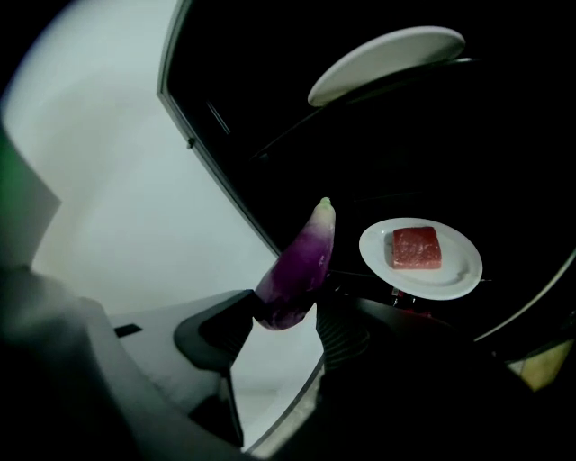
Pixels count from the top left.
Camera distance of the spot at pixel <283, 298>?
8.5 cm

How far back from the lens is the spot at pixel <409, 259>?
13.6 cm

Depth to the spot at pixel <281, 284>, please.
9.1 cm

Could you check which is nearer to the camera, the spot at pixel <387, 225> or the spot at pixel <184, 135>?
The spot at pixel <184, 135>

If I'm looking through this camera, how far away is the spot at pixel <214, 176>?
16.4 cm

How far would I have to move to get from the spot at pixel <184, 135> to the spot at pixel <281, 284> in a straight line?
21.2 cm

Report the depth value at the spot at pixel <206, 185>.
16.9 cm

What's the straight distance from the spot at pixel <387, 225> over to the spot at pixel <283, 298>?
20.3 cm

